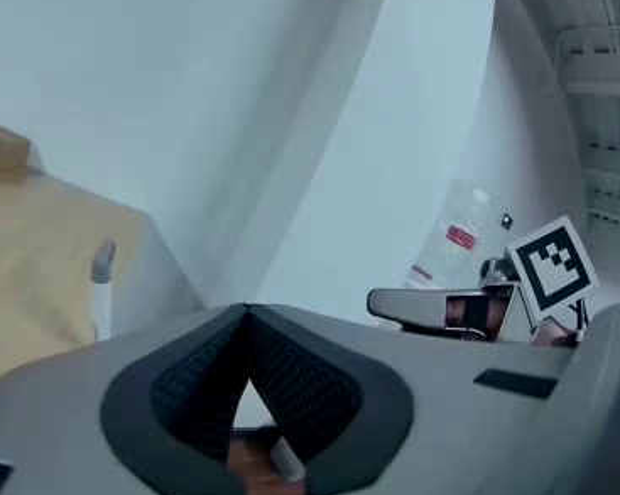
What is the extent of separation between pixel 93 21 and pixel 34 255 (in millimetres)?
660

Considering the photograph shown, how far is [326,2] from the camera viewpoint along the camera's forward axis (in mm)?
625

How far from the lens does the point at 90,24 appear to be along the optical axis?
0.349 m

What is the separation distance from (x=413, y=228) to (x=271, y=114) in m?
0.602

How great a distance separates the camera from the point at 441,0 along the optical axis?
56.2 cm

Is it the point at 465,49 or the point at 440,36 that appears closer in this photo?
the point at 440,36

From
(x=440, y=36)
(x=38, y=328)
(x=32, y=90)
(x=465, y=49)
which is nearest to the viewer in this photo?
(x=38, y=328)

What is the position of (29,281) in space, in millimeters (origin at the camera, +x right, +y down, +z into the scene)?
(-397, 83, 247)

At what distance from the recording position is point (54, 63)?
1.151 ft

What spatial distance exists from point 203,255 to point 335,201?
47.7cm

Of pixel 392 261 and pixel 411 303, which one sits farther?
pixel 392 261

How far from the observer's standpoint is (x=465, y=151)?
4.270 feet

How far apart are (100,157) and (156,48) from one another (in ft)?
1.200

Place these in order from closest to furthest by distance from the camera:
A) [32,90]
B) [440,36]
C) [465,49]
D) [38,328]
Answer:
1. [38,328]
2. [32,90]
3. [440,36]
4. [465,49]

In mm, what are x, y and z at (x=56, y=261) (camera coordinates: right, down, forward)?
(-419, 53, 312)

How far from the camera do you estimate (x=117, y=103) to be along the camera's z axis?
495 millimetres

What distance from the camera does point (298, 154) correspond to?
69.3 cm

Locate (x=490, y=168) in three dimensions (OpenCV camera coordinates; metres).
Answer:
(1.192, -0.438, 1.491)

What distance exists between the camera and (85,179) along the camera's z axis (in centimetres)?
54.3

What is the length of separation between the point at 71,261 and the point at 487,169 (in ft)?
6.523

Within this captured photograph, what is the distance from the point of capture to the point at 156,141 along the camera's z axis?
1.950 feet

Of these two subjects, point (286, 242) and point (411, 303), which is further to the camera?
point (286, 242)

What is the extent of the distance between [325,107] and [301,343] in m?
0.686
